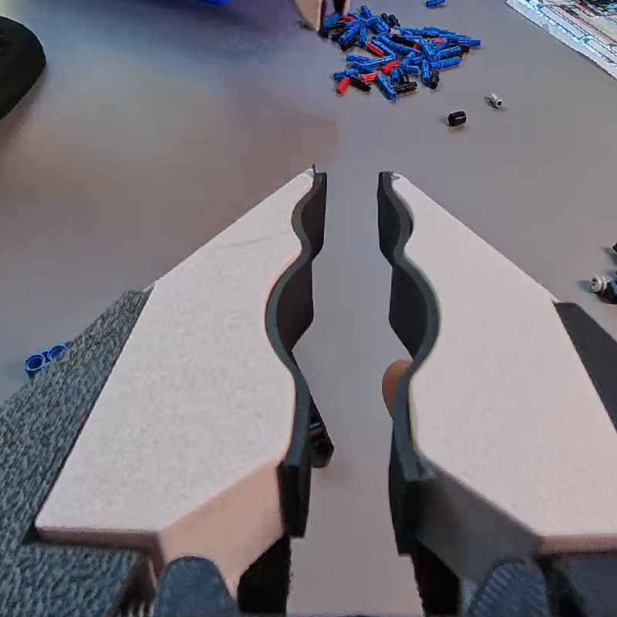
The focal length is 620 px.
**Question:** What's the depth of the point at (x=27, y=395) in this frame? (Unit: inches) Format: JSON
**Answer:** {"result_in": 3.3}

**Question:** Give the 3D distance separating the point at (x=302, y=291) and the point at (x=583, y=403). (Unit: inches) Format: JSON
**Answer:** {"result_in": 1.9}

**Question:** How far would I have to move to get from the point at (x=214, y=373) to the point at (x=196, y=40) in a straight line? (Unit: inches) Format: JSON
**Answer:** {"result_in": 15.0}

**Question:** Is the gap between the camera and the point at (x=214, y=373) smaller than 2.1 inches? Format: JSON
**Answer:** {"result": false}

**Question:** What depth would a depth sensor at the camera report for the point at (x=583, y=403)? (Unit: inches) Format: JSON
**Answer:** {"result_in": 3.0}

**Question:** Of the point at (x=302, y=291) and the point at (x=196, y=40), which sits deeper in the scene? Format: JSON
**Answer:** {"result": "point at (x=196, y=40)"}

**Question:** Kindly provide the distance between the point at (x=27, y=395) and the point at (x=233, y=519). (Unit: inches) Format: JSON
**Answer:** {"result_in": 1.3}

